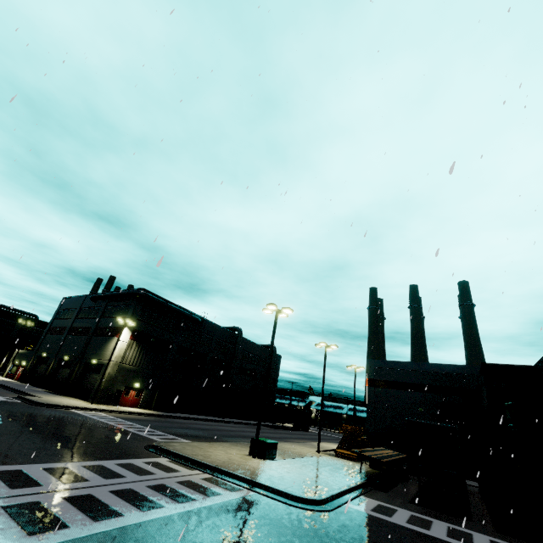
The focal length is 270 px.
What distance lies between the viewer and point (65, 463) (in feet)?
34.7

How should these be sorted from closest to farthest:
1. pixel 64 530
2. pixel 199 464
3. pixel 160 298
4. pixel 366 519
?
pixel 64 530, pixel 366 519, pixel 199 464, pixel 160 298

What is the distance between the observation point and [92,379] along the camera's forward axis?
3497 cm

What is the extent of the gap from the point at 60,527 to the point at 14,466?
5.15m

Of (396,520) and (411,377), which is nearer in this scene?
(396,520)

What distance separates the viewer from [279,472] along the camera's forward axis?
14539mm

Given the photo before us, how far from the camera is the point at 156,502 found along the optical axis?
8555mm

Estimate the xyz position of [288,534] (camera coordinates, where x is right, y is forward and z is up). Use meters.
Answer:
(0.52, 8.07, -7.81)

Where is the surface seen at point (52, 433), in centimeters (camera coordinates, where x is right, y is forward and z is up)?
(-1221, 1512, -900)

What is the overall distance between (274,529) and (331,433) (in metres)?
69.0

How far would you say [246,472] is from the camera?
13.2m

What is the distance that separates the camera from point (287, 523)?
8.84 meters

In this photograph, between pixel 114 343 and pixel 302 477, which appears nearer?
pixel 302 477

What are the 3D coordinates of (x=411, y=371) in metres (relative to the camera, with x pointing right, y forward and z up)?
(17.33, 33.72, -12.38)

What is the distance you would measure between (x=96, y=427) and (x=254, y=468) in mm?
12587

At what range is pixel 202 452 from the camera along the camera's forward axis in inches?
625

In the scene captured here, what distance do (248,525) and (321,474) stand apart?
31.6 ft

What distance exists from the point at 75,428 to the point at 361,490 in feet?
58.2

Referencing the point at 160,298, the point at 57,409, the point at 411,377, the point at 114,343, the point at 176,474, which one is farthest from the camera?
the point at 160,298

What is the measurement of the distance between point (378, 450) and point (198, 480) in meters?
15.9

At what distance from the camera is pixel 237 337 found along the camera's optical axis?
2076 inches

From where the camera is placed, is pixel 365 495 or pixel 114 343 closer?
pixel 365 495

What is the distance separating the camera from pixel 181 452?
14727 millimetres
